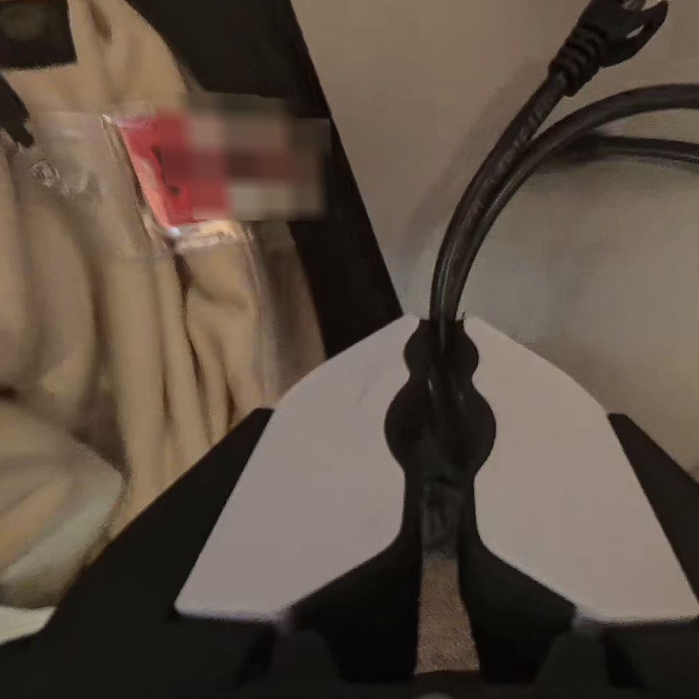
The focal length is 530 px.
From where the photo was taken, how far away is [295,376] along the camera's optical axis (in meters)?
0.287

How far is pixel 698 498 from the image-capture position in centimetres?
6.9

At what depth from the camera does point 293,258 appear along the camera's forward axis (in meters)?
0.286

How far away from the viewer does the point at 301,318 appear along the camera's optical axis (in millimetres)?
290

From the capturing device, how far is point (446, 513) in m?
0.222

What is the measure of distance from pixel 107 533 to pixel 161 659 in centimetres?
24.5

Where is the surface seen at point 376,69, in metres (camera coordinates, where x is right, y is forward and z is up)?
(0.013, 0.210, 0.108)

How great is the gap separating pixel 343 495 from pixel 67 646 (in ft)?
0.116

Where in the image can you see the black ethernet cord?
(501, 172)

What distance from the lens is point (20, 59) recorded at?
0.267 m

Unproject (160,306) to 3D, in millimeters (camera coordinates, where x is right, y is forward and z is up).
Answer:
(-87, 278, 20)

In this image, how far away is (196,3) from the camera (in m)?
0.290

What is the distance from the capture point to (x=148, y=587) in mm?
70
